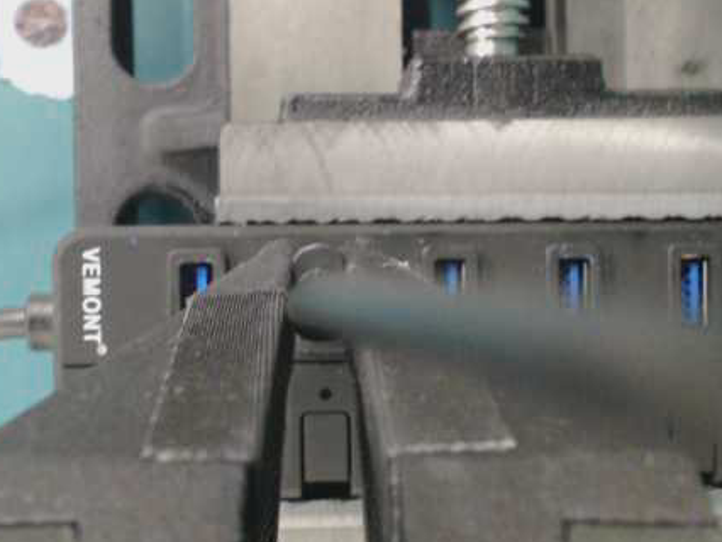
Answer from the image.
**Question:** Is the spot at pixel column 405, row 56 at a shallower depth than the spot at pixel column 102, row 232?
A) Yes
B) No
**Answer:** B)

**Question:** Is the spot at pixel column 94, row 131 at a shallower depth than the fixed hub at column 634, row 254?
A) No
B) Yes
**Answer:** A)

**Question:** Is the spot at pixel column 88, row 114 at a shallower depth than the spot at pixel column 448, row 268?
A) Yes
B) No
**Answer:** B)

